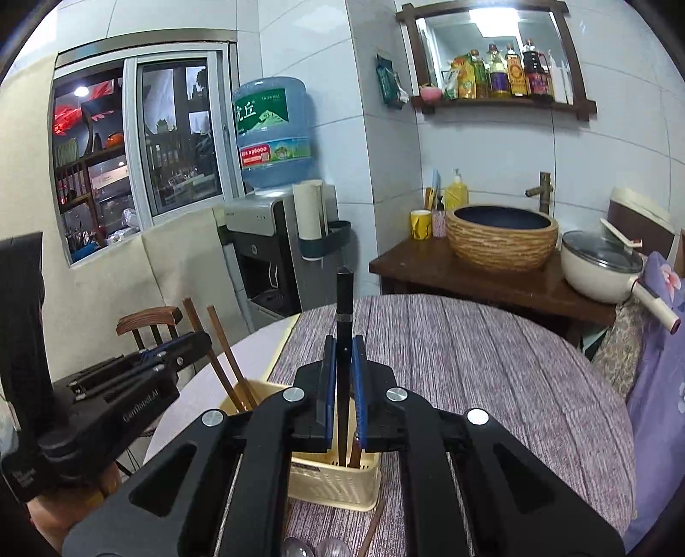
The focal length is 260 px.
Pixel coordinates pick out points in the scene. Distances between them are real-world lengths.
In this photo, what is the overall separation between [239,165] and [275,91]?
397 millimetres

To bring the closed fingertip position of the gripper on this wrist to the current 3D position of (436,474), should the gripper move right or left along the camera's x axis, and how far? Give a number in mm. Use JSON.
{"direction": "right", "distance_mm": 20}

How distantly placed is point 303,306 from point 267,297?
221 mm

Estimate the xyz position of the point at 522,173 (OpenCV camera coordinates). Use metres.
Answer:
(0.688, -0.394, 0.782)

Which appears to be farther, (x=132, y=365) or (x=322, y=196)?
(x=322, y=196)

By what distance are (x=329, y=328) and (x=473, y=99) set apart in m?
0.917

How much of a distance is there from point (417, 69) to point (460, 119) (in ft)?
0.949

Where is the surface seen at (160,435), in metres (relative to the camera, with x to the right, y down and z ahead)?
(-0.303, 0.262, 0.297)

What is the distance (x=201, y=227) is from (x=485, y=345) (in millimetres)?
963

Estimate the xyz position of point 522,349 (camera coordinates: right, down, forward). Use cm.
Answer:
(33.2, 13.5, 39.5)

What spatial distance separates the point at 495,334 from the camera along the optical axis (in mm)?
449

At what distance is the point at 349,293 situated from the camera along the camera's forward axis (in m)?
0.112

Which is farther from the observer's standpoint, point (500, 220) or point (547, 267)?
point (500, 220)

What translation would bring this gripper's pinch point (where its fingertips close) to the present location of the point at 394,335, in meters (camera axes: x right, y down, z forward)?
(0.098, 0.078, 0.372)

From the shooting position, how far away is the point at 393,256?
2.900 ft

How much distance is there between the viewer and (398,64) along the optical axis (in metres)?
0.796

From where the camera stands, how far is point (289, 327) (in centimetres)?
56.1

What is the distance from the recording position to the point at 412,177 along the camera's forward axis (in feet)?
3.291

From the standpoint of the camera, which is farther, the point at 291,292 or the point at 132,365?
the point at 291,292

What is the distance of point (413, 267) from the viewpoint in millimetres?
783

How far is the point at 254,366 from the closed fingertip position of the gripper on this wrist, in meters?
0.390

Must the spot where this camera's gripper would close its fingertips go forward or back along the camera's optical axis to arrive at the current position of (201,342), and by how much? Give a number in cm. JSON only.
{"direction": "forward", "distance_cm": 3.3}

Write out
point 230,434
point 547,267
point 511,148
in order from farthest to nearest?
point 511,148
point 547,267
point 230,434

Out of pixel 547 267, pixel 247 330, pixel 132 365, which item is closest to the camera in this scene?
pixel 132 365

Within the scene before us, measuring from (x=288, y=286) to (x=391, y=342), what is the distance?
467 millimetres

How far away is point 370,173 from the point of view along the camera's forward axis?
0.795 metres

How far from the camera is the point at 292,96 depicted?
69.0 cm
